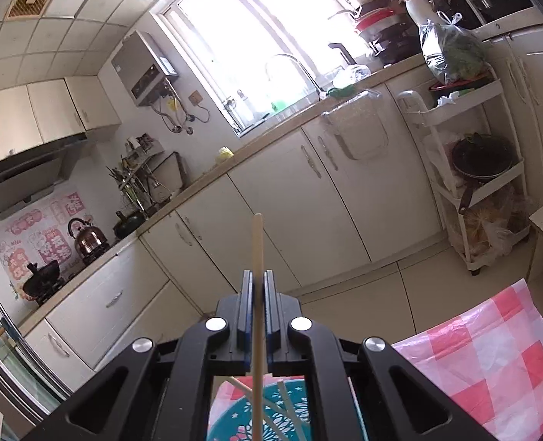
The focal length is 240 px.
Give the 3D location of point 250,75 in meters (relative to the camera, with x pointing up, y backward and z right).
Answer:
(0.953, -1.337, -0.127)

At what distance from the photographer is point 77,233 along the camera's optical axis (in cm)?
114.8

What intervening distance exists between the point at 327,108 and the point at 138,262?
50.33 inches

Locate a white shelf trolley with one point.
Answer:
(493, 188)

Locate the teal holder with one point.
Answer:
[274, 424]

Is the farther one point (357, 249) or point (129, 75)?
point (129, 75)

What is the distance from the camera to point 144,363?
0.184 feet

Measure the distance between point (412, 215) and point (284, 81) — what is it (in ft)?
3.54

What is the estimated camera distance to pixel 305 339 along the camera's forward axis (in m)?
0.07

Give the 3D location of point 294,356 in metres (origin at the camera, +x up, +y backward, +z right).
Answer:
(-0.046, -0.070, 0.008)

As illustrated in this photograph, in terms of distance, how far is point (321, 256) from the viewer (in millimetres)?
1075

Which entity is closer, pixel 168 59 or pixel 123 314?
pixel 123 314

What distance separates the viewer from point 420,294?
2.500 feet

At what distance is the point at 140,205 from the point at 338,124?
1548mm

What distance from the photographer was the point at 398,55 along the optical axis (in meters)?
0.83

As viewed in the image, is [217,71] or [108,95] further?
[108,95]

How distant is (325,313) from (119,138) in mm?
2027

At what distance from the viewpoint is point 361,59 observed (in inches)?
42.60

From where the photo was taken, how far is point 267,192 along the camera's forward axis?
99.9 centimetres
